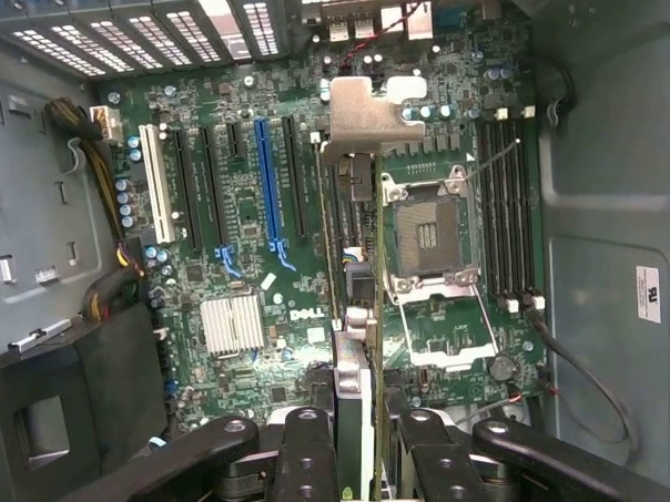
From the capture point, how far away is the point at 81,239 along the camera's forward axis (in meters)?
0.284

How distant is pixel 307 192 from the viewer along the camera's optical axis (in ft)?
1.078

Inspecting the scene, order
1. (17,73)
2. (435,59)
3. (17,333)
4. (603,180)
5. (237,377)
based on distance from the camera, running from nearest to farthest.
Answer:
(17,333), (17,73), (603,180), (435,59), (237,377)

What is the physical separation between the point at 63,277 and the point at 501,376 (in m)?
0.324

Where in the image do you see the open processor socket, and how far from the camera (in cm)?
[430,235], 33.7 cm

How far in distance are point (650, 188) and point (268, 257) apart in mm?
245

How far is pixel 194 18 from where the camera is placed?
235mm

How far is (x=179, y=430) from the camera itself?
34.8 cm

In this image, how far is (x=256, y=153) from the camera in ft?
1.068

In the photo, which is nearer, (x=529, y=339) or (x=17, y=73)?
(x=17, y=73)

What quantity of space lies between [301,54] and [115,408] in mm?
267

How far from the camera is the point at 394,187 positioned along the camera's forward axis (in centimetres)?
33.2

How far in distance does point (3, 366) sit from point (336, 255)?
212 mm

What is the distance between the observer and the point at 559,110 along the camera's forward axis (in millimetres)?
307

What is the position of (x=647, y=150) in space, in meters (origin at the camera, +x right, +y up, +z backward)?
(0.163, 0.053, -0.227)

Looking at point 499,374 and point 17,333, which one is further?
point 499,374

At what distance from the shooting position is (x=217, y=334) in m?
0.335

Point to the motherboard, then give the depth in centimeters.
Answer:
(243, 247), 33.4 centimeters

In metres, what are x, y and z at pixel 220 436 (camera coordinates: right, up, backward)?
(-0.026, -0.041, -0.097)

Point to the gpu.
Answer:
(356, 395)
